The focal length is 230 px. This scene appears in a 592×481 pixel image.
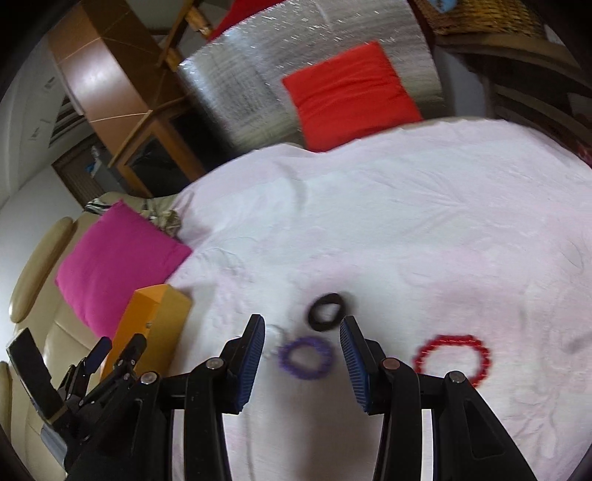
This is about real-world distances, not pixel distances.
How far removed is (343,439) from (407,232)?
0.764 ft

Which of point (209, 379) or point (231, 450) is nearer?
point (209, 379)

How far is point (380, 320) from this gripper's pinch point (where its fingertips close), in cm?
11.2

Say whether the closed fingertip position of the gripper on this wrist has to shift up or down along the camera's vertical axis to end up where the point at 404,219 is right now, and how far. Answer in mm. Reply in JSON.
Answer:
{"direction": "up", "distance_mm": 90}

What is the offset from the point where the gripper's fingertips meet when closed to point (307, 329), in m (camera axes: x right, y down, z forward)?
(0.008, 0.040, 0.116)

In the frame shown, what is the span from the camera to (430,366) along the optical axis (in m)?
0.155

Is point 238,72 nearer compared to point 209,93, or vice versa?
point 238,72

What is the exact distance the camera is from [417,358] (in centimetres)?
16.6

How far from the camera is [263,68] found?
25.77 inches

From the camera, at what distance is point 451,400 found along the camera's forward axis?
0.171ft

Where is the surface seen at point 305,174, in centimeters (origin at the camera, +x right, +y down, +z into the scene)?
(1.3, -20.3, 50.6)

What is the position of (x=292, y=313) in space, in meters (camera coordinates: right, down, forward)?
(-0.009, 0.064, 0.271)

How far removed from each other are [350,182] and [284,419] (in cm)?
38.2

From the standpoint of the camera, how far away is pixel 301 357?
22.4 cm

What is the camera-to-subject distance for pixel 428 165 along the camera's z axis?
0.326 meters

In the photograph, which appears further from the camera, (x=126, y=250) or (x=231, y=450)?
(x=126, y=250)

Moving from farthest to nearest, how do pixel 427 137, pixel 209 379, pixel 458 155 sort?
pixel 427 137 → pixel 458 155 → pixel 209 379

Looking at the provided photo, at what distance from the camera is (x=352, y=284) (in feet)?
0.820

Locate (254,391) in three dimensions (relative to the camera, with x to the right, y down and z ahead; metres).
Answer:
(-0.050, 0.145, 0.220)

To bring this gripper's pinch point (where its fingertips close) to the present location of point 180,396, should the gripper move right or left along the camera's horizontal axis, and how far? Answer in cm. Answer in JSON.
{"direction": "left", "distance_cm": 4.3}

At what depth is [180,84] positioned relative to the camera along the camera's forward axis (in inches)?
27.03

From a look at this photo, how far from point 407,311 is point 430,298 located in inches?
1.04

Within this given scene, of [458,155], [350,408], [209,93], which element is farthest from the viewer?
[209,93]

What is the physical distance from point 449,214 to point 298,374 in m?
0.261

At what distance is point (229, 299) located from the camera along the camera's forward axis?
1.121ft

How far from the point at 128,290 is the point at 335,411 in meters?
0.549

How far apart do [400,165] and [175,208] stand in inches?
26.04
